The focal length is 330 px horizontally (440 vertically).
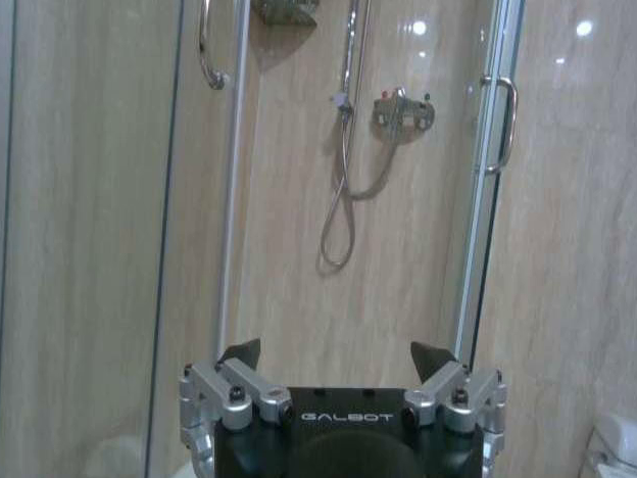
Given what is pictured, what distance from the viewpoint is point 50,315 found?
67.7 centimetres

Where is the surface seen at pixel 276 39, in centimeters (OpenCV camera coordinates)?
(-16.3, -58.4, 129.8)

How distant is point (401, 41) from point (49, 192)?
106.0 centimetres

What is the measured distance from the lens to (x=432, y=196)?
3.699ft

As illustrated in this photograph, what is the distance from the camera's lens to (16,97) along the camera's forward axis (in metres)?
0.573

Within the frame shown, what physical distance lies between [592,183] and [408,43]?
658 millimetres

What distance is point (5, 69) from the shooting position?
1.858 ft

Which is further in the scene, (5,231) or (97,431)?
(97,431)

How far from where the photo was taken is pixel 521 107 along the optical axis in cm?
102.7

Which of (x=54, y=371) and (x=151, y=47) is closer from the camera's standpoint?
(x=54, y=371)

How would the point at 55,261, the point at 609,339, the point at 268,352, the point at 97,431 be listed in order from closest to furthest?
1. the point at 55,261
2. the point at 97,431
3. the point at 609,339
4. the point at 268,352

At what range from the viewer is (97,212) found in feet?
2.456

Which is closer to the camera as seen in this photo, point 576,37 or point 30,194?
point 30,194

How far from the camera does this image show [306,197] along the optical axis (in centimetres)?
126.1

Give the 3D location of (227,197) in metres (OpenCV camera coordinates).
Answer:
(-0.141, -0.049, 0.519)

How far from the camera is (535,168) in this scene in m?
1.034

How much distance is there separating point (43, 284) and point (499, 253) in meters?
1.199

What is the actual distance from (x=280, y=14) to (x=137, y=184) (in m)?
0.731

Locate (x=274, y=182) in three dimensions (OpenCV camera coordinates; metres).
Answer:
(-0.171, -0.167, 1.303)

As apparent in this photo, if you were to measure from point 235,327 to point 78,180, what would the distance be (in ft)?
2.456

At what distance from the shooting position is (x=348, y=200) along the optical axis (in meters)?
1.214

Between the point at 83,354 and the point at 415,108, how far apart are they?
3.459ft

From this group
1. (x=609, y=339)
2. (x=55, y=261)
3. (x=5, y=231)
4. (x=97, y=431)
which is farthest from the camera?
(x=609, y=339)
